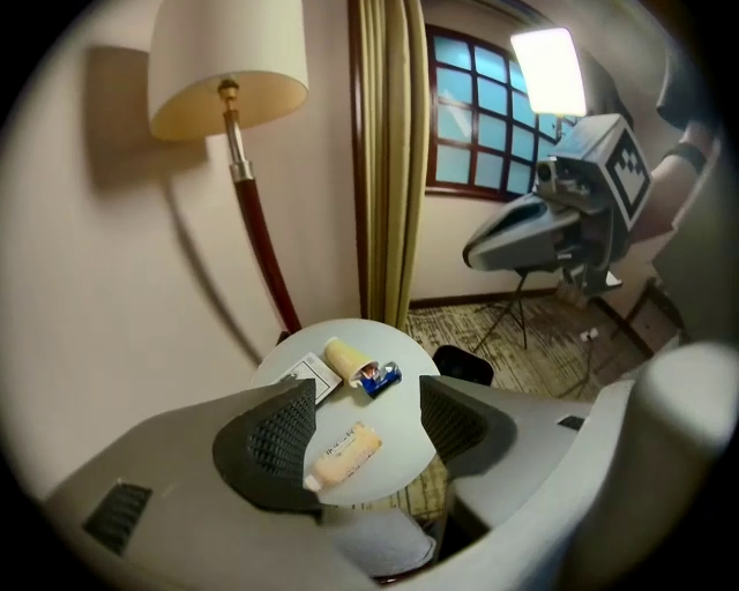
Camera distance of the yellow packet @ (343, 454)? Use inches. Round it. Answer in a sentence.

The distance from the camera to the yellow packet @ (343, 454) is 11 inches.

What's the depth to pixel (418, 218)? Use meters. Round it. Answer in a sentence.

The z-distance from the camera to pixel (418, 218) is 0.76 meters.

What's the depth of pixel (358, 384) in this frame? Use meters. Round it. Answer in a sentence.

From the lens, pixel (358, 384) is about 0.40 meters away.

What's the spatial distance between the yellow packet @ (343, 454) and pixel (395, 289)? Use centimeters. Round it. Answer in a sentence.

The distance of the yellow packet @ (343, 454) from pixel (395, 289) is about 83 centimeters.

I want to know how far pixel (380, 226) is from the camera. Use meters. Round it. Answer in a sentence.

In this image, the depth of pixel (380, 226) is roughly 0.84 meters.

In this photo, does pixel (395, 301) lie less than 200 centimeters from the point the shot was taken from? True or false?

True

